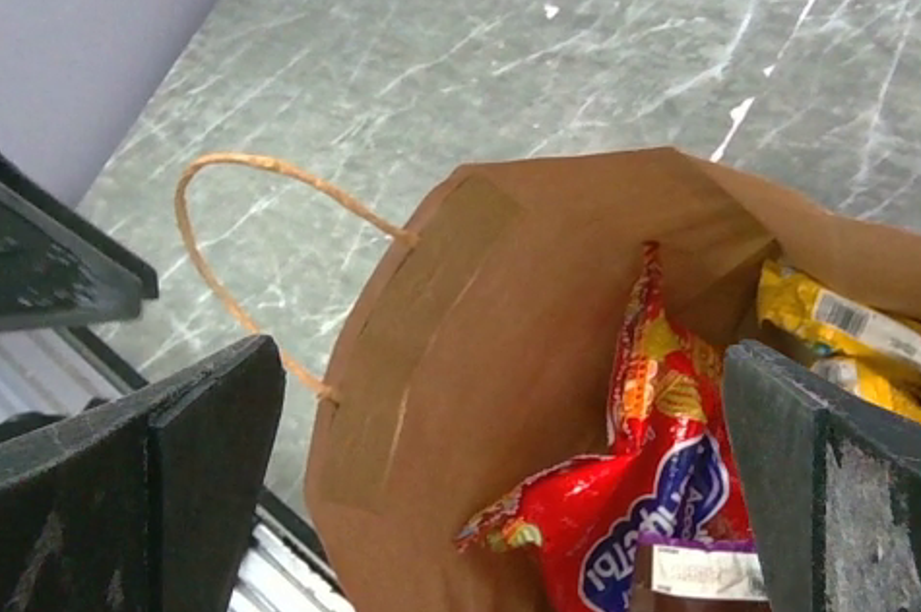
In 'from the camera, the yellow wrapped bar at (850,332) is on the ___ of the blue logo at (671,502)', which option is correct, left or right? right
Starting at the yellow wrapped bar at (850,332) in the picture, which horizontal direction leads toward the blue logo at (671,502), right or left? left
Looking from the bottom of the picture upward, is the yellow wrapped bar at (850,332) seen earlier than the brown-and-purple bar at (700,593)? no
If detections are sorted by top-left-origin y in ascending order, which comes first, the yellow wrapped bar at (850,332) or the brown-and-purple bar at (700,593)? the yellow wrapped bar
